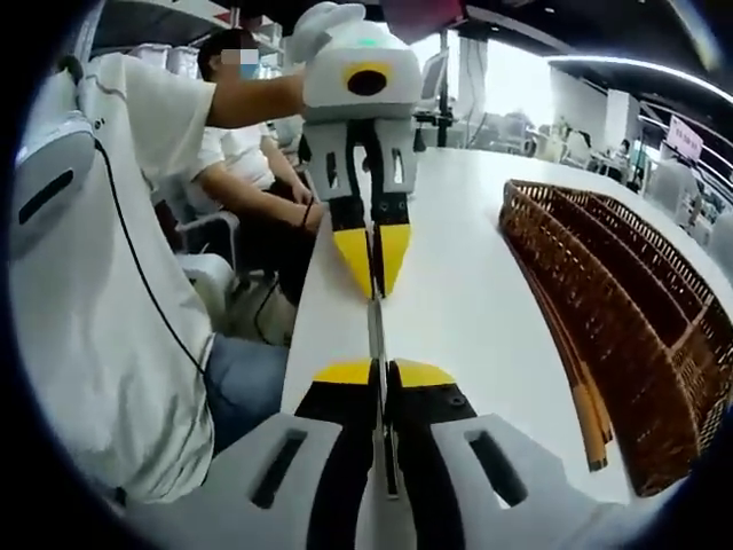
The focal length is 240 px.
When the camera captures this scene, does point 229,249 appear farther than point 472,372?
Yes

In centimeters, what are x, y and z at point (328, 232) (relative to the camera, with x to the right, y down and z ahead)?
(-5.3, -2.4, 24.8)

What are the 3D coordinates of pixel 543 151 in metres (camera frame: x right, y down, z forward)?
(2.392, -1.503, 2.703)

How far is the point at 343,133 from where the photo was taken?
0.501ft

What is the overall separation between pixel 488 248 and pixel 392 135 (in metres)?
0.14

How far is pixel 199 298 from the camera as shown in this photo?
1.072 ft

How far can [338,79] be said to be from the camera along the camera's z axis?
113mm

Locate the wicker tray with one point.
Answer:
(625, 309)

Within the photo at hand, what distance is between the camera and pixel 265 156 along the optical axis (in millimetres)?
841

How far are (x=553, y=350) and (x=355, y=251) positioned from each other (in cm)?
15.3

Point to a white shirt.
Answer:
(109, 285)

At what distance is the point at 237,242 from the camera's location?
62.7cm

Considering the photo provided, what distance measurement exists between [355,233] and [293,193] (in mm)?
847

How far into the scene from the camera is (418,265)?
0.672 feet

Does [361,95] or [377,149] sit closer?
[361,95]

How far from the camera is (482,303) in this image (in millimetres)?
167

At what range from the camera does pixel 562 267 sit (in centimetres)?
14.9

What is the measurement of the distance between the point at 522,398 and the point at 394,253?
0.400 feet
